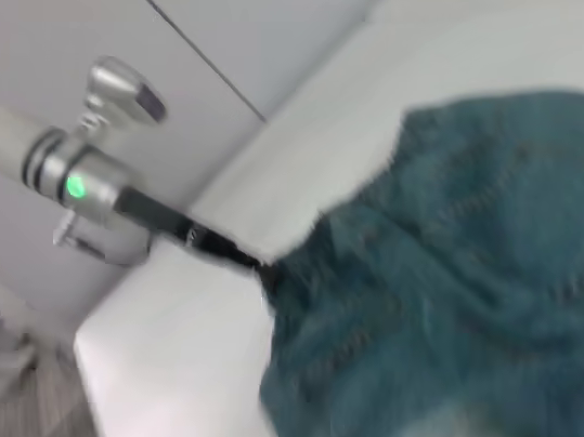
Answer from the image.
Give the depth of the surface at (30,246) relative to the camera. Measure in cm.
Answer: Around 83.7 centimeters.
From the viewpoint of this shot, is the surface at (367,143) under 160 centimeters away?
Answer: yes
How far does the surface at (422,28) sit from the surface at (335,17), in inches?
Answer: Around 7.6 inches, point to point.
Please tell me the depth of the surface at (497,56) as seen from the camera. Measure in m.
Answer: Close to 0.593 meters.
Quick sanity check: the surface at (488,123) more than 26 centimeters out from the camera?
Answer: yes
